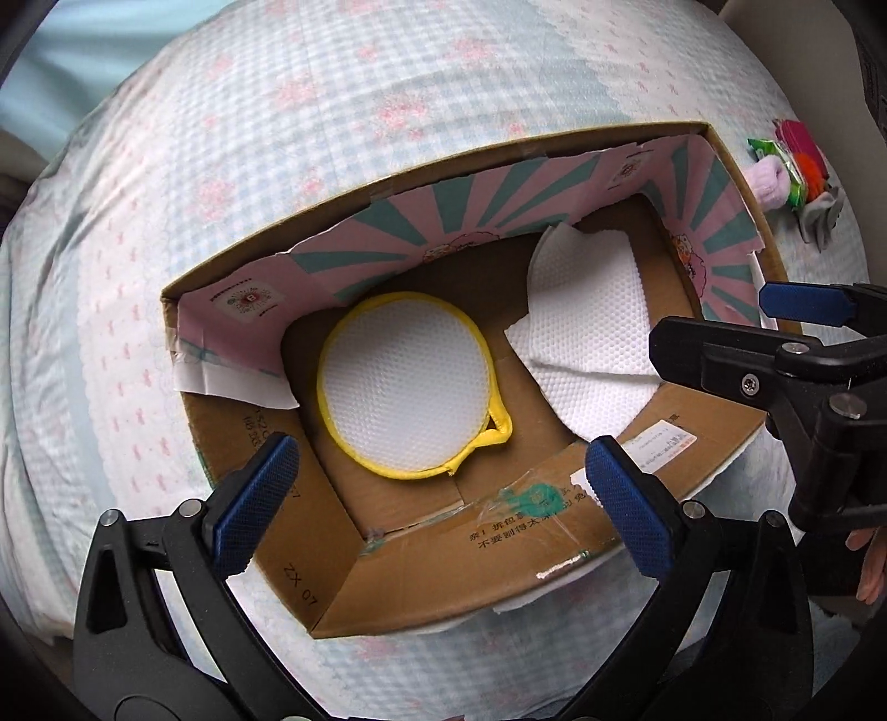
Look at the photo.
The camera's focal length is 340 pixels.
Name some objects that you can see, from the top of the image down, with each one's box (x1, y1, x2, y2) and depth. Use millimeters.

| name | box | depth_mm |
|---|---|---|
| cardboard box | [163, 123, 786, 638] | 169 |
| white textured cloth | [528, 224, 656, 377] | 203 |
| round white yellow-trimmed pad | [317, 292, 512, 480] | 193 |
| white textured cloth | [506, 316, 660, 441] | 195 |

